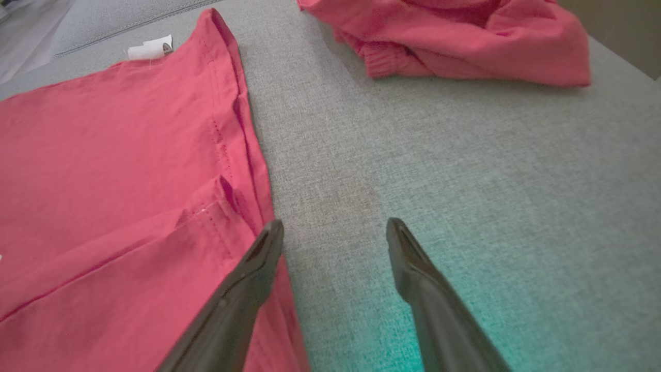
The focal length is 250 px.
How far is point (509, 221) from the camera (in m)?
0.107
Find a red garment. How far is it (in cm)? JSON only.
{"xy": [457, 39], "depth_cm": 12.5}
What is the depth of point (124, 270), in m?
0.101
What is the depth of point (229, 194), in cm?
11.4
